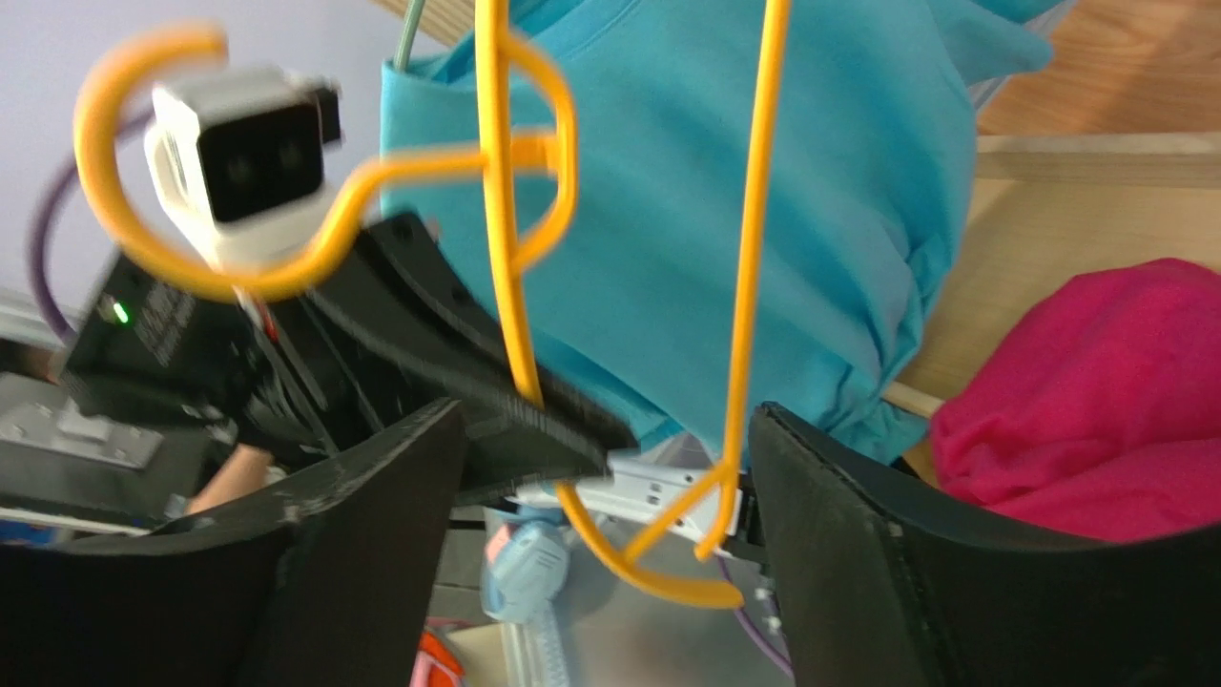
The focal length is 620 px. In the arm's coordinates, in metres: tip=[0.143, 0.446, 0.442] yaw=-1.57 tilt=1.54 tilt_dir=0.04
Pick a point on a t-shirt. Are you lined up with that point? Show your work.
T-shirt: at (630, 292)
Spot straight below the gripper: (1192, 638)
Gap right in the image: about -0.113 m
Gap up in the image: about 0.173 m
Image right, in the arm's axes = (cos(yaw), sin(yaw)) = (cos(-1.57), sin(-1.57)) = (0.001, -1.000)
Image up, in the arm's axes = (-sin(yaw), cos(yaw)) = (1.000, 0.001)
Move = gap right * image right + gap up * image up = -0.113 * (0.001, -1.000) + 0.173 * (1.000, 0.001) = (0.173, 0.113) m
Target = tip + move = (0.143, 0.446) + (0.173, 0.113) = (0.316, 0.559) m
Length of the move = sqrt(0.173^2 + 0.113^2) = 0.207 m
Lined up (within 0.02 m)? 0.207 >= 0.02, so no
